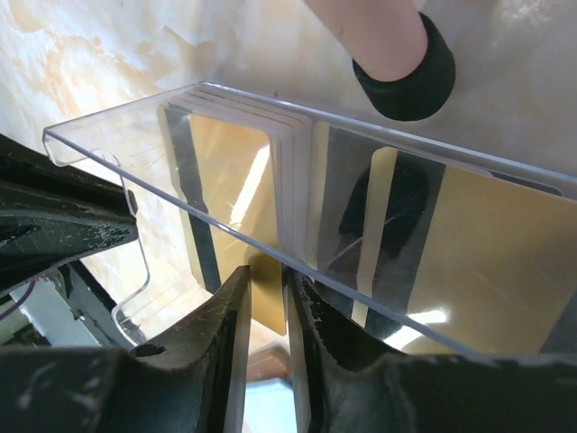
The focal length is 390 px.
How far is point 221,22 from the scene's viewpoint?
0.13 metres

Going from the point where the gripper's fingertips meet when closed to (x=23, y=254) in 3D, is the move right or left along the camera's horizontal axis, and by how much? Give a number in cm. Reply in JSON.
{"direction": "left", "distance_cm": 8.4}

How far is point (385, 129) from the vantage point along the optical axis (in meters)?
0.11

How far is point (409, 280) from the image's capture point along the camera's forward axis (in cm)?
11.9

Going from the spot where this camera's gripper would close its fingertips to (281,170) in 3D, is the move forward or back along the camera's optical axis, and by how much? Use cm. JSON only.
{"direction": "back", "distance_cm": 3.1}

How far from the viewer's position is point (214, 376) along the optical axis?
5.9cm

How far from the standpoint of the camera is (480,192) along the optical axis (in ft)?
0.31

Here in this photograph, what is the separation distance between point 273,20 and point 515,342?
115mm

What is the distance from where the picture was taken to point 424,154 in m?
0.10

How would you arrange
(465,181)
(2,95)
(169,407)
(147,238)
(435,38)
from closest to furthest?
(169,407), (435,38), (465,181), (147,238), (2,95)

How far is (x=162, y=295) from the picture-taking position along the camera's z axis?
28.9 centimetres

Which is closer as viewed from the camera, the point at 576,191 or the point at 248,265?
the point at 576,191

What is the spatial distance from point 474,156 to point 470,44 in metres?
0.03

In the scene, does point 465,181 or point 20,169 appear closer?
point 465,181

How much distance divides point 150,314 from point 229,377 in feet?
0.93

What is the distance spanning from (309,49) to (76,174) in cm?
9.2

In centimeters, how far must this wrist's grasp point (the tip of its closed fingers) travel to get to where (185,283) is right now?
12.3

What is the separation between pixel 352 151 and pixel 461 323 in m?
0.06

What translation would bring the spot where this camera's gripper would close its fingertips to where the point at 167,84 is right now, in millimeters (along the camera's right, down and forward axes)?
(-45, -79, 19)

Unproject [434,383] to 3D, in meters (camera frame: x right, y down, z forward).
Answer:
(0.012, 0.014, 0.032)

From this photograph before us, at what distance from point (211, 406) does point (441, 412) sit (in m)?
0.04

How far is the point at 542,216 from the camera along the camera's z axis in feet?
0.29

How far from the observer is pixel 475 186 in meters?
0.10

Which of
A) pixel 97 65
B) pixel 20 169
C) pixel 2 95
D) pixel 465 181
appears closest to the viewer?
pixel 465 181

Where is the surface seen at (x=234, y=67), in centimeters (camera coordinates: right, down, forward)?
(-1.9, -5.3, 13.9)

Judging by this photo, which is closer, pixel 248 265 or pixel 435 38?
pixel 435 38

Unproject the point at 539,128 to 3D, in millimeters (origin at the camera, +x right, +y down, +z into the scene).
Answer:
(57, -20, 90)
